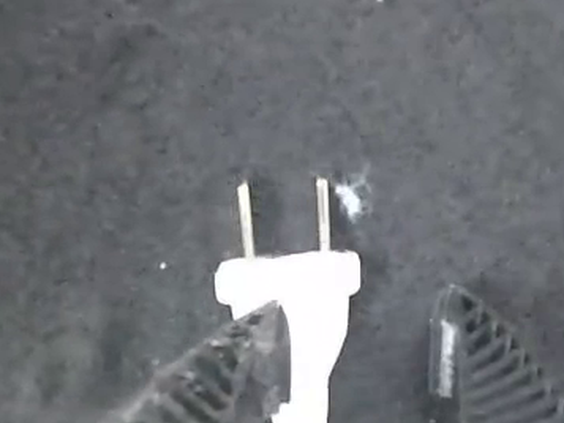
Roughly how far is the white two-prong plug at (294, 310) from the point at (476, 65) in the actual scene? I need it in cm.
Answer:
5 cm or so.
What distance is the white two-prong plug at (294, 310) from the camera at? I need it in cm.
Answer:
Estimated at 12 cm.
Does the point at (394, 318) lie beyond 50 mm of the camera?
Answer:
yes
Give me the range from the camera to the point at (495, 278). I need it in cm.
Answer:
Estimated at 12 cm.
